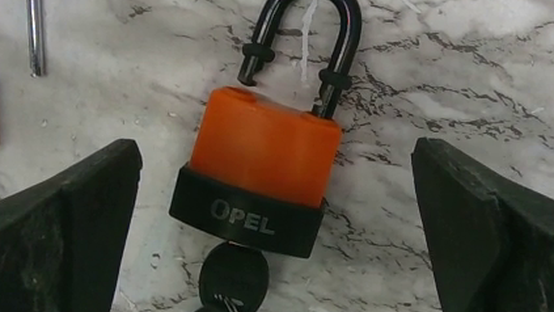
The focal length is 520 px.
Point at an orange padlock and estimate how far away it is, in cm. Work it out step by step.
Location: (254, 177)
Edge pixels: (213, 91), (336, 123)
Apparent size = √((336 - 213)² + (123 - 91)²) = 127 px
Actual size ≈ 3.8 cm
Depth = focal length × actual size / apparent size = 520 × 3.8 / 127 = 15.6 cm
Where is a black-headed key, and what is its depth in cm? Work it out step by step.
Location: (235, 272)
Edge pixels: (202, 268), (267, 289)
Apparent size = √((267 - 202)² + (289 - 268)²) = 68 px
Actual size ≈ 2.2 cm
Depth = focal length × actual size / apparent size = 520 × 2.2 / 68 = 16.8 cm
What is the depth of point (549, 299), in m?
0.073
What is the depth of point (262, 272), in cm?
16.4
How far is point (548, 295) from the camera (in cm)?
7.3
